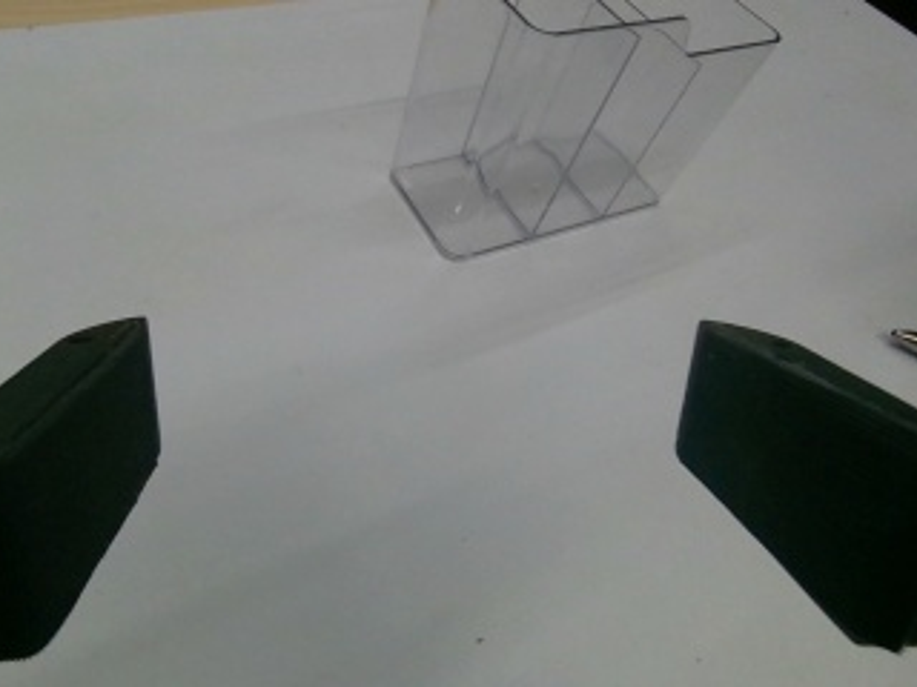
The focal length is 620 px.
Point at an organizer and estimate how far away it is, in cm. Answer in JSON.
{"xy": [568, 98], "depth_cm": 20.5}
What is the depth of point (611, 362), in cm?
24.6
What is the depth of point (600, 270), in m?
0.273
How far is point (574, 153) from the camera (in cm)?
23.4
